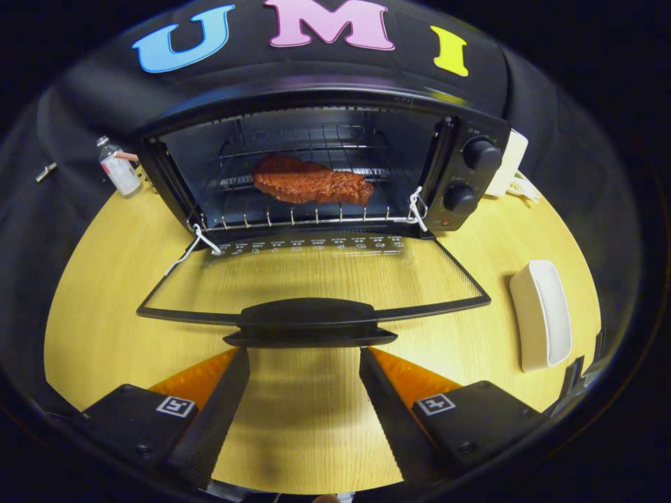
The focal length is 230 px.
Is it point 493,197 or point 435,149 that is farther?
point 493,197

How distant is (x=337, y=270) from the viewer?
0.807ft

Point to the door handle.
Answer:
(306, 323)

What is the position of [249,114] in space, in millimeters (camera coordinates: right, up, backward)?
(-58, 119, -132)

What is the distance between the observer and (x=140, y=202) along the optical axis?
34.6 cm

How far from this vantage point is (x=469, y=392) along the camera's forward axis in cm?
6.6

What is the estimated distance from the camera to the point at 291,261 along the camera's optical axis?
9.93 inches

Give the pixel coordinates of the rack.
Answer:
[296, 218]

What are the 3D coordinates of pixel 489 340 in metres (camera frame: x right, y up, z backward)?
(0.182, -0.111, -0.198)

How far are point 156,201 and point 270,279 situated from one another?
1.086ft

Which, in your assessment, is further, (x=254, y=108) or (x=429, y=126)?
(x=429, y=126)

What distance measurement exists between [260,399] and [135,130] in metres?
0.305

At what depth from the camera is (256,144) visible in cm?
36.7

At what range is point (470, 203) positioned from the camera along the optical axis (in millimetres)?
211

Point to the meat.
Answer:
[312, 181]

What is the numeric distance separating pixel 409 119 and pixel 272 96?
0.495ft

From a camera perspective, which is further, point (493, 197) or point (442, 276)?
point (493, 197)

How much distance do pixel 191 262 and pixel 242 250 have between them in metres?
0.074

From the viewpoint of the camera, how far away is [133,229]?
297mm

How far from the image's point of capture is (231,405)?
82 mm
